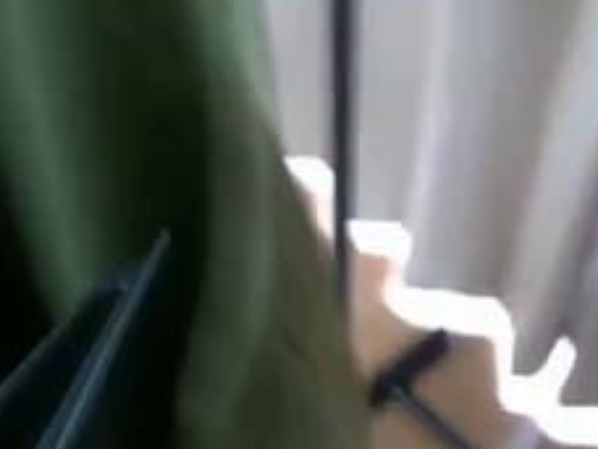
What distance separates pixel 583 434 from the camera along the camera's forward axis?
3.323 ft

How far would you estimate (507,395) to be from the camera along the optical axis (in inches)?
42.05

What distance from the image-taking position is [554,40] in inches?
28.61

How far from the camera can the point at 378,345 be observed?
1138mm
